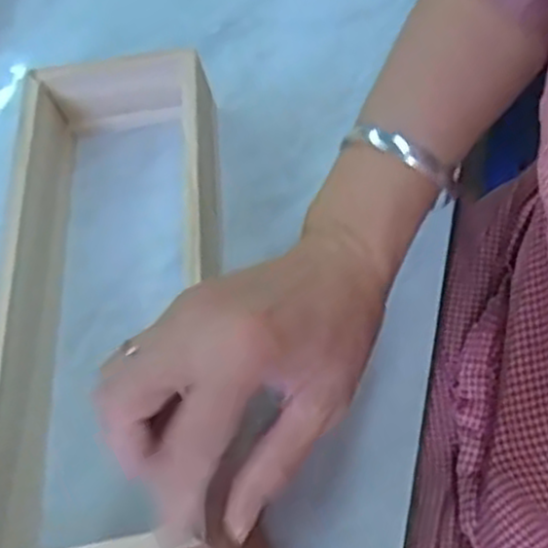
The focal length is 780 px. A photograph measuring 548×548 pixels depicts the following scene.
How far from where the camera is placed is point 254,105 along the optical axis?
0.512m

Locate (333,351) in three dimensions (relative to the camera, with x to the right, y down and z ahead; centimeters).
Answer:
(2.6, 3.2, 33.5)

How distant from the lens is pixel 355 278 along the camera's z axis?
0.342 m

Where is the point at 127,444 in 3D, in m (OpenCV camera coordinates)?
(-0.055, 0.064, 0.326)

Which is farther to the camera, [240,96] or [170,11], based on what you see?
[170,11]

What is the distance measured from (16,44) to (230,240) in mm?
237

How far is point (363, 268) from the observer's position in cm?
34.6

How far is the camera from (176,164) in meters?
0.508

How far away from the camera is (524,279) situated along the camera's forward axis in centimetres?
44.4

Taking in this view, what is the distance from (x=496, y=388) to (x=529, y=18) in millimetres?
241

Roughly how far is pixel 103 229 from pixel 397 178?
21.0cm

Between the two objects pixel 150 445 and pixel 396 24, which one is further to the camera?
pixel 396 24

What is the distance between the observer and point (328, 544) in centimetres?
37.9

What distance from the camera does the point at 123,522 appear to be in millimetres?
407

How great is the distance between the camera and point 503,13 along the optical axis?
34.0 centimetres

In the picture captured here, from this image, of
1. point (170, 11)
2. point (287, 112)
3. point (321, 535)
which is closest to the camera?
point (321, 535)

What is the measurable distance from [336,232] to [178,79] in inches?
6.95

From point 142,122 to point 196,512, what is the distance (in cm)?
27.6

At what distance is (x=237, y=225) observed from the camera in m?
0.470

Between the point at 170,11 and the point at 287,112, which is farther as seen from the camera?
the point at 170,11

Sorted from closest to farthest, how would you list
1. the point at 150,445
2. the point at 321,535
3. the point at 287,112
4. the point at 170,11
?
the point at 150,445 < the point at 321,535 < the point at 287,112 < the point at 170,11

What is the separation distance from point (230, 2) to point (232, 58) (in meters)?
0.063

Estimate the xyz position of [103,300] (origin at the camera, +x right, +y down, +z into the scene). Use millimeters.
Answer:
(-94, 13, 466)
